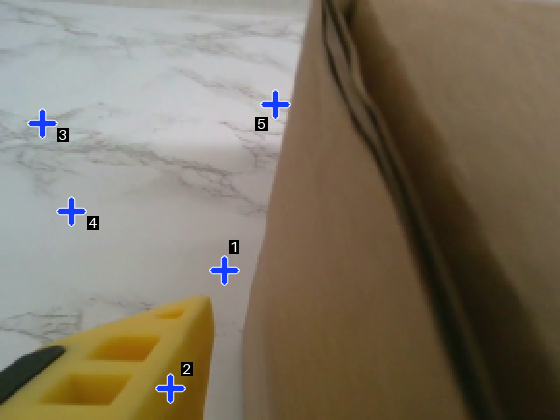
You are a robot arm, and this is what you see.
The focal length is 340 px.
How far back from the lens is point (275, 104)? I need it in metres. Approx. 0.290 m.
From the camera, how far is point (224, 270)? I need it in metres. Approx. 0.194 m.
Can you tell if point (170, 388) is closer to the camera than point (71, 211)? Yep.
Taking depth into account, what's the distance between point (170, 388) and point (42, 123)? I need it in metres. Approx. 0.253 m.
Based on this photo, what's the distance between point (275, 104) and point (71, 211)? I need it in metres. Approx. 0.174 m.
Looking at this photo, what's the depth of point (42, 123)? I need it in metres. Approx. 0.242 m.
